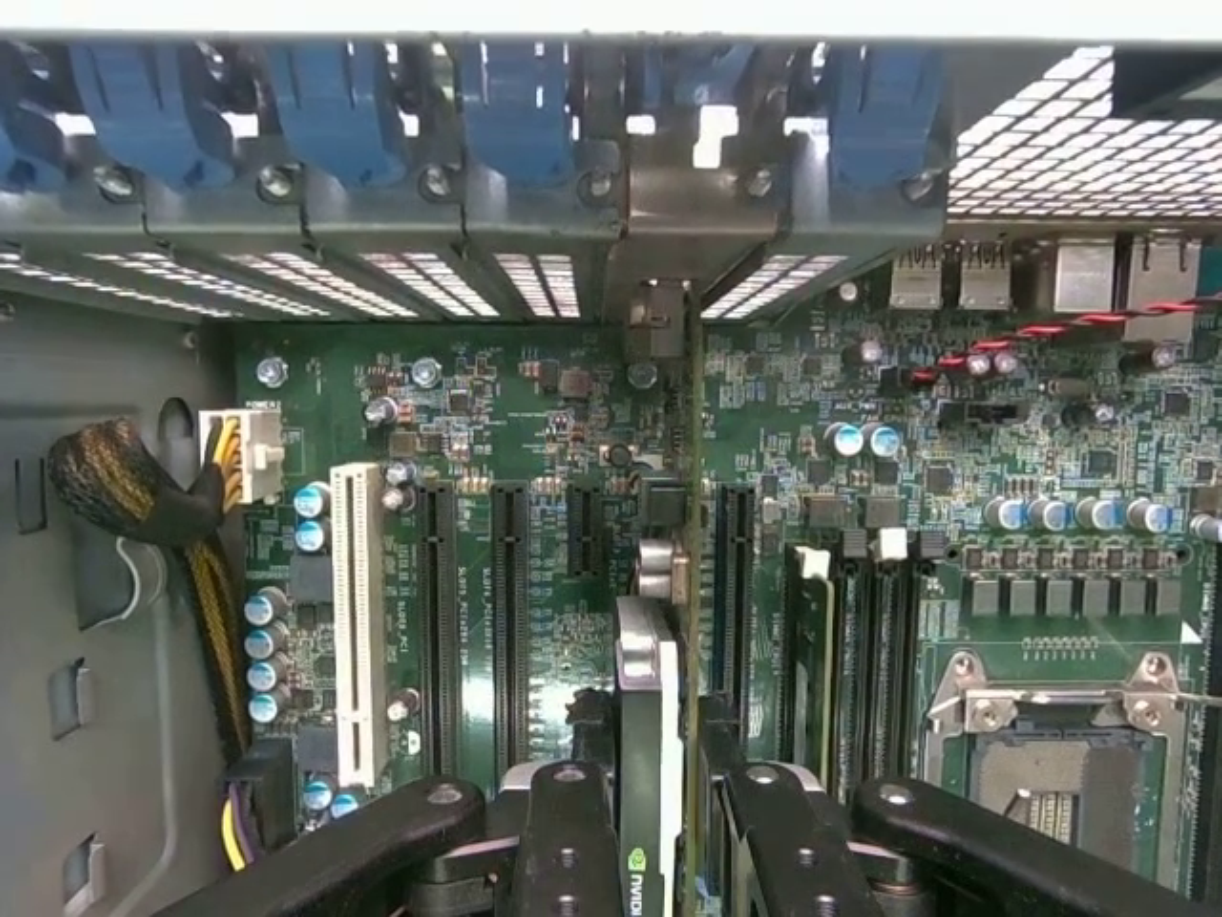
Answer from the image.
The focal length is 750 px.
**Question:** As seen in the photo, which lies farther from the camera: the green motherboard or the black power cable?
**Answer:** The green motherboard.

